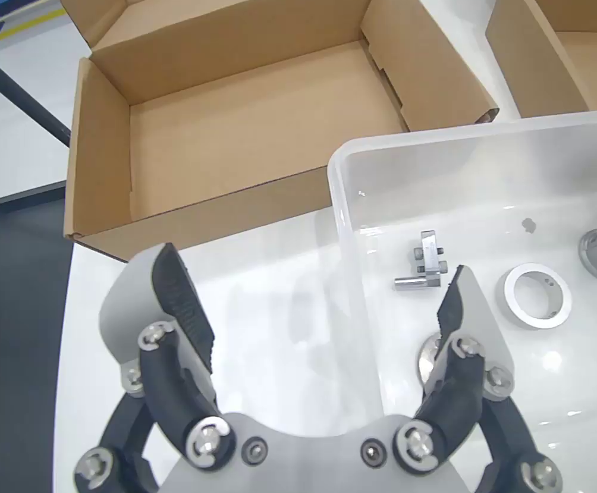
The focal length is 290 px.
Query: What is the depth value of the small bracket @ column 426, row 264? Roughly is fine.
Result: 0.22 meters
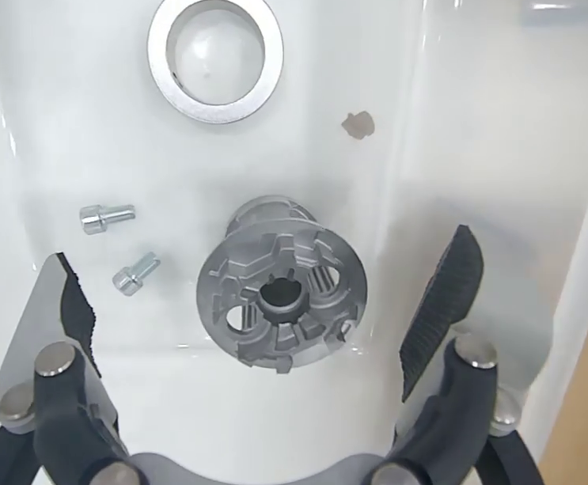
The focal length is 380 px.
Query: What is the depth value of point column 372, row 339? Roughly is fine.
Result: 0.22 meters
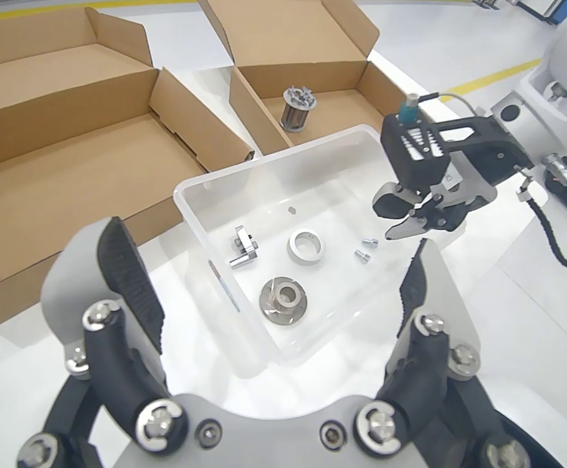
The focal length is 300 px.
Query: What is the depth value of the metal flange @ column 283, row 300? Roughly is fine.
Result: 0.35 meters
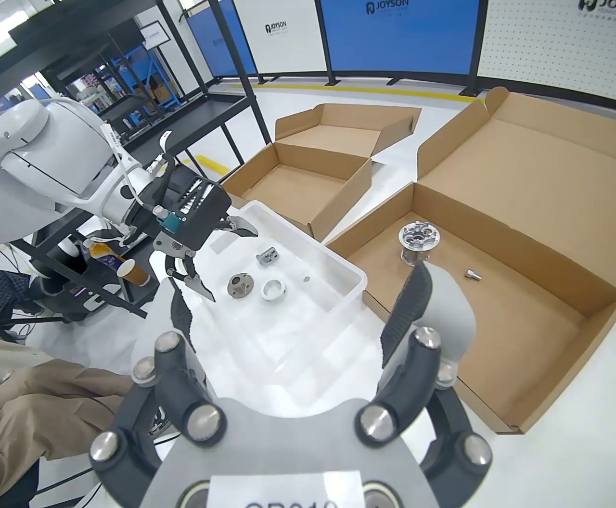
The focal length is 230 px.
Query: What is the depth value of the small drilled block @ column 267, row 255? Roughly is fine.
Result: 0.47 meters
